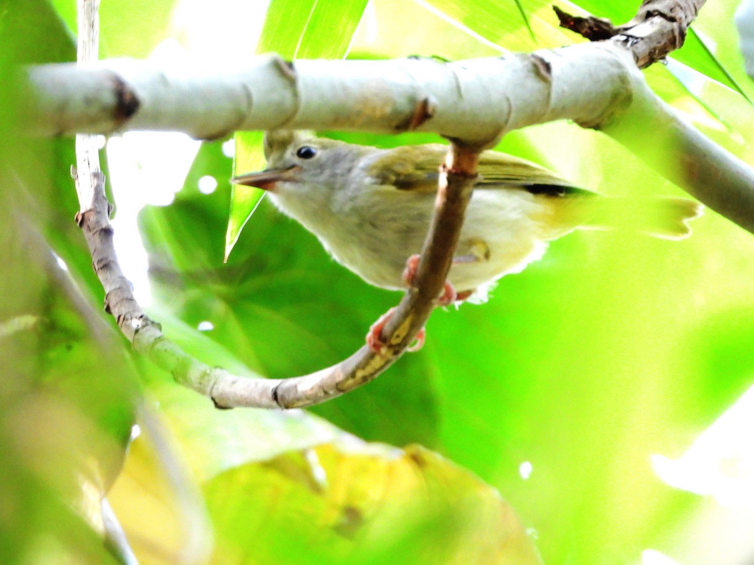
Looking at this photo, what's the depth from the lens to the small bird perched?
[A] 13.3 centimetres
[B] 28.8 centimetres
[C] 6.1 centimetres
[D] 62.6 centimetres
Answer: [B]
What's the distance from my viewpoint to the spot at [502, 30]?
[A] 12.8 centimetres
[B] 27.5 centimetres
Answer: [B]
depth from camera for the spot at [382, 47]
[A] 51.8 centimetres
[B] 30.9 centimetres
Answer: [B]
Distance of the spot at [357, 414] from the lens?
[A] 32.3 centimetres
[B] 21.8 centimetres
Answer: [A]
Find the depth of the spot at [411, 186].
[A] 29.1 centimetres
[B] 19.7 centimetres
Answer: [A]
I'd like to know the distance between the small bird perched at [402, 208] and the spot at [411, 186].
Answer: 0.7 centimetres
